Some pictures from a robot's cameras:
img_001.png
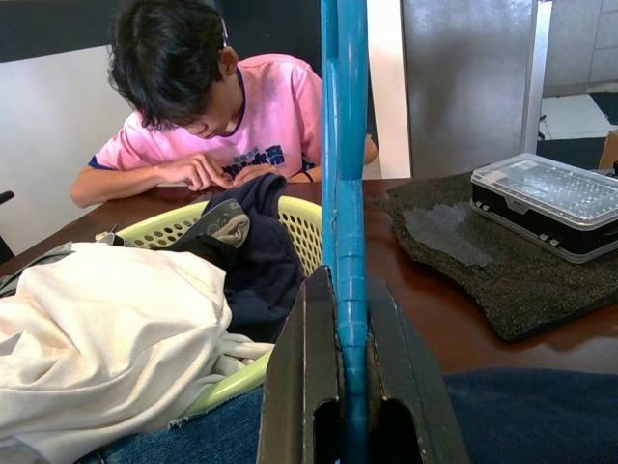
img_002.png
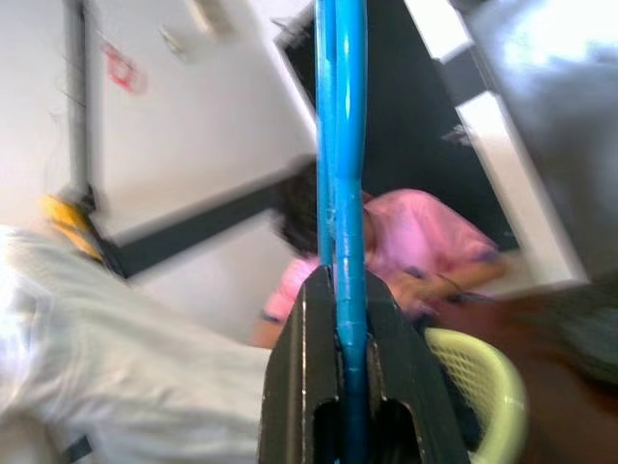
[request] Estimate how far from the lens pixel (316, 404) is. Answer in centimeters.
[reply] Approximately 6.3 centimetres
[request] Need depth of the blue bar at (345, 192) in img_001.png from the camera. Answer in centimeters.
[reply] Approximately 9.0 centimetres
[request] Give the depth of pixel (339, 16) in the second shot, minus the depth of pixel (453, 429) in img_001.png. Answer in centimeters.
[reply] 2.0 centimetres
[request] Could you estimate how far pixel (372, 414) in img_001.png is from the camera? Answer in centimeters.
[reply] Approximately 6.7 centimetres
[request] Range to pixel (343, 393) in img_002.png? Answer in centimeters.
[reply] Approximately 6.8 centimetres
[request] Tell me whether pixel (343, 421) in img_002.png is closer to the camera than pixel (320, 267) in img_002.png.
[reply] Yes
